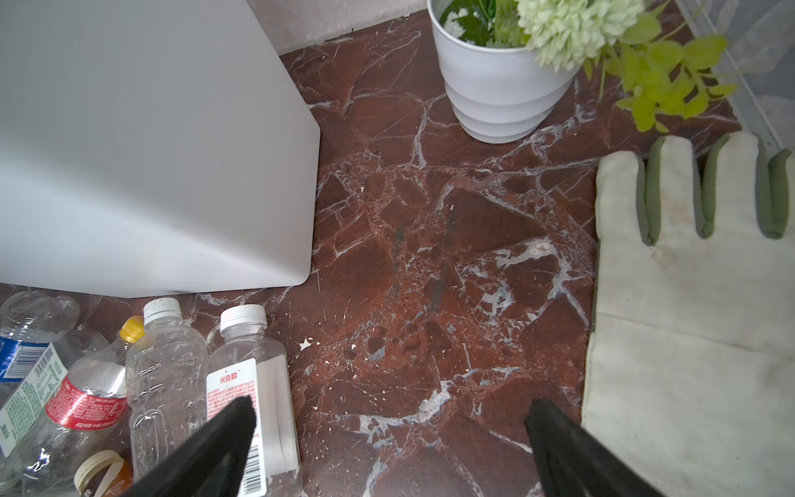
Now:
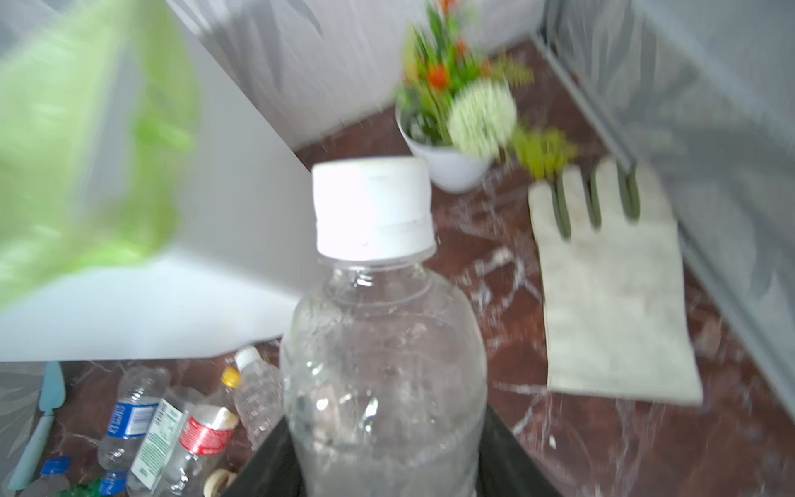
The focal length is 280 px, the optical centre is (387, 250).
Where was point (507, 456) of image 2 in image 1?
on the gripper
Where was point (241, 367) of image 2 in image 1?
[148, 322]
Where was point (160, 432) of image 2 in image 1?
[37, 385]
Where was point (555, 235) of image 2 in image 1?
[632, 233]
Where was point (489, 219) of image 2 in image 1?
[530, 191]
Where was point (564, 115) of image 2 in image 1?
hidden
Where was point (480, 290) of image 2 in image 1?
[498, 289]
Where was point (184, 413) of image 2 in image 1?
[68, 368]
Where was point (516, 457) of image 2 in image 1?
on the gripper
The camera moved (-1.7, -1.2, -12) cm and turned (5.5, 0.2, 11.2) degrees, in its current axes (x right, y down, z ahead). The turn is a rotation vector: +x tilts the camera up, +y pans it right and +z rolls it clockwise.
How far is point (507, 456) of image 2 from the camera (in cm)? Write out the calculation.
Match in image 1: it moves with the camera, so can't triangulate
Depth by eye ≈ 6.7 cm
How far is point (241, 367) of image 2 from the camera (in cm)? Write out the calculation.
Match in image 1: (148, 322)
Lens distortion: small
Without the rotation = (148, 322) rotated by (-5.5, -0.2, -11.2) degrees = (159, 399)
Shift in x = 159 - 241 = -82 px
Pixels from centre = 159 - 387 = -228 px
Depth = (focal length * move right - pixels from centre * move ahead) / shift = (280 * (-1.7) - (-228) * (-12)) / (-82) = (-476 - 2736) / (-82) = -3212 / (-82) = 39.2 cm
